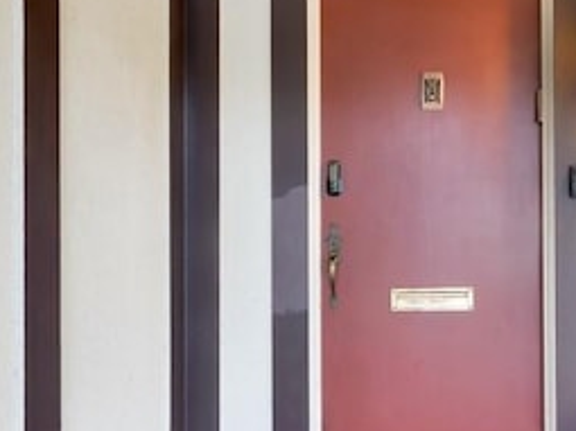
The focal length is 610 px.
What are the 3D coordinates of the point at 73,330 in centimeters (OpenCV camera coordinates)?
(-49, 27, 167)

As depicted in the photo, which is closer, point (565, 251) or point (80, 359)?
point (80, 359)

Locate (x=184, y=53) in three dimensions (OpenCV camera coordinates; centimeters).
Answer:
(-34, -58, 225)

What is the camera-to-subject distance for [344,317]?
2.32m

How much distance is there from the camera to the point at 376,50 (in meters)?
2.22

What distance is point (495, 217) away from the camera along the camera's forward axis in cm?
217

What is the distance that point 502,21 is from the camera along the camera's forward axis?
2.12 metres

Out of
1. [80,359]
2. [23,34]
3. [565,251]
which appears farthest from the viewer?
[565,251]

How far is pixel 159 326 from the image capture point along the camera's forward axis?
6.97ft

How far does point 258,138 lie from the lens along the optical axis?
2.25 m

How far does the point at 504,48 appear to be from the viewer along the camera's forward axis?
212 cm

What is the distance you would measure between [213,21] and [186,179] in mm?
573

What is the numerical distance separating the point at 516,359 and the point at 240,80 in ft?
4.74

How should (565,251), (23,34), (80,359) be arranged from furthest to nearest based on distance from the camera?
(565,251) → (80,359) → (23,34)

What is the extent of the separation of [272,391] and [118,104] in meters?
1.11

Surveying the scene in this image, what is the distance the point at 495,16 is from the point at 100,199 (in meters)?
1.47

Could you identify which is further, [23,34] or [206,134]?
[206,134]

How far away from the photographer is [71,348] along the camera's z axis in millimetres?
1660

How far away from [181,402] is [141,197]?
77cm

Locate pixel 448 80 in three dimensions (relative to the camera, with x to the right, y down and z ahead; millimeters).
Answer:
(604, -508, 2173)

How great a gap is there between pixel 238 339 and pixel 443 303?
75cm

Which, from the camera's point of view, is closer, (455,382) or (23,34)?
(23,34)

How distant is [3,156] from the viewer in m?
1.39
